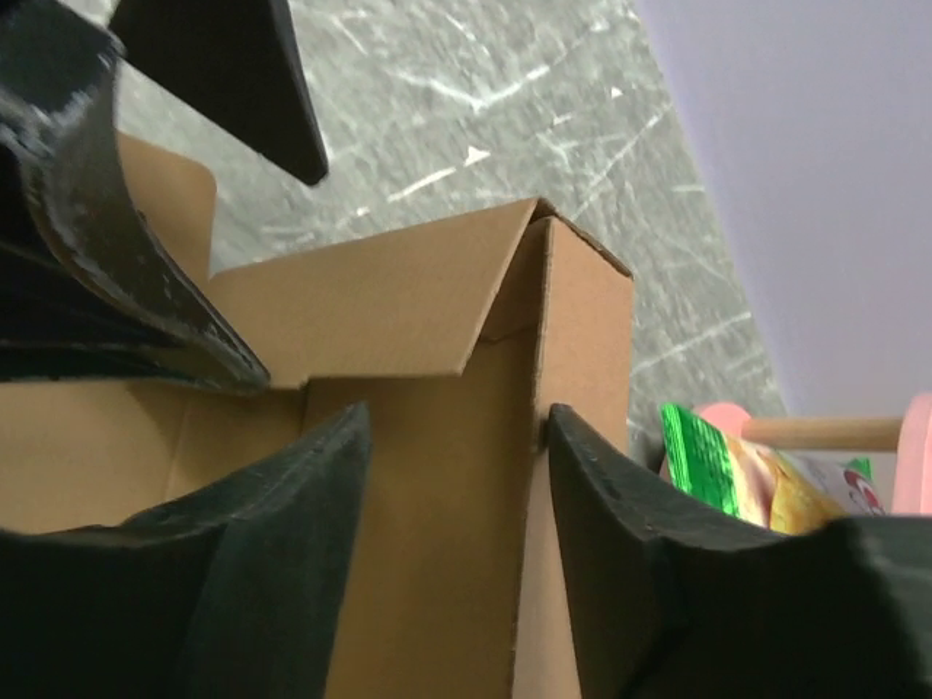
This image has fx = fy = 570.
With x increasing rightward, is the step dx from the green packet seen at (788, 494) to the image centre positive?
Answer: No
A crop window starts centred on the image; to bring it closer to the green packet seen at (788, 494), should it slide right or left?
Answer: Right
